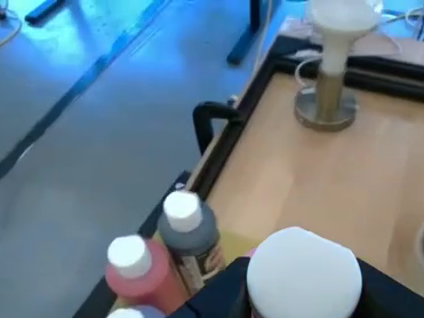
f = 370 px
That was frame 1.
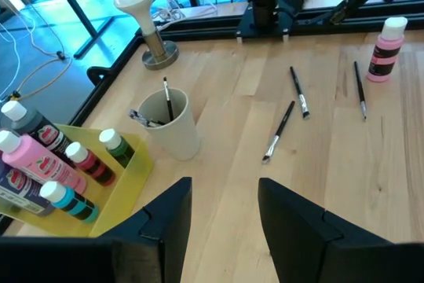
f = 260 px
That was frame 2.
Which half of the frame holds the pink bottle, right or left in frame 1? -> left
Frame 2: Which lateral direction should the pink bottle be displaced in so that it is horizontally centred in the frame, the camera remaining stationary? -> left
